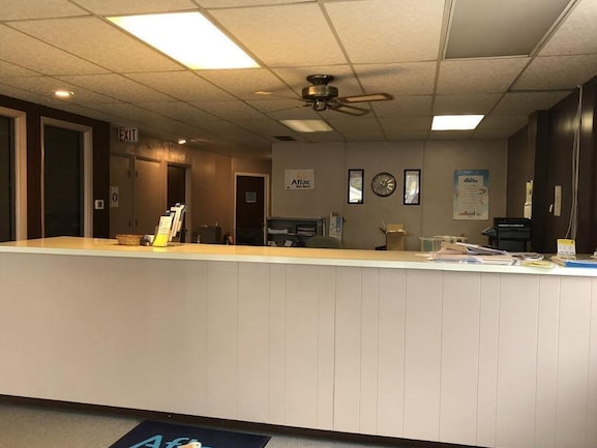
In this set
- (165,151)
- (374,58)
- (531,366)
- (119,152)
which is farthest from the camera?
(165,151)

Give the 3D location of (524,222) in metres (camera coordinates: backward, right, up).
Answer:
(-4.31, 1.97, 0.01)

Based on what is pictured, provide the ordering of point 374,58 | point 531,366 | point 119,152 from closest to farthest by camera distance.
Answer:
point 531,366 < point 374,58 < point 119,152

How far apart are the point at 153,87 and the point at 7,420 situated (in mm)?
2697

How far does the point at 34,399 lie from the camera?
3155 mm

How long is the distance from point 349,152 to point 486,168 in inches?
76.6

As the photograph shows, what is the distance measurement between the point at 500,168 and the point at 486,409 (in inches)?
196

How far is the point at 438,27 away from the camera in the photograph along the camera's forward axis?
2697mm

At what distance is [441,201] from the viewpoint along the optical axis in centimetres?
705

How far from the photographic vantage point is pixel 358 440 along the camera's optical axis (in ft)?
8.92

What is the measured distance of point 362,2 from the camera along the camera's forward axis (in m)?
2.41

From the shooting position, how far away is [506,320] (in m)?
2.50

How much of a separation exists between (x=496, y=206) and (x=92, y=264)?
556cm

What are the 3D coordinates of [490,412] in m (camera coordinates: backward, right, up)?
(-2.52, 0.99, -0.97)

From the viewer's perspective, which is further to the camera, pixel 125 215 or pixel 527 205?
pixel 125 215

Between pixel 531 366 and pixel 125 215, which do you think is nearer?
pixel 531 366

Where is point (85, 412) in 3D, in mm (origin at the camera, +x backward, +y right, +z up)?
(-3084, -1337, -1182)

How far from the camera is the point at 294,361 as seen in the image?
2.76m

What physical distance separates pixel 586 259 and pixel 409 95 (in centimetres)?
219

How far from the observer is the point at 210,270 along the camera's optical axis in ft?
9.40

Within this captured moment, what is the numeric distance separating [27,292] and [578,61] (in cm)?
385

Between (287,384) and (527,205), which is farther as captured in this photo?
(527,205)

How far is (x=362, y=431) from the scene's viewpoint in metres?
2.67
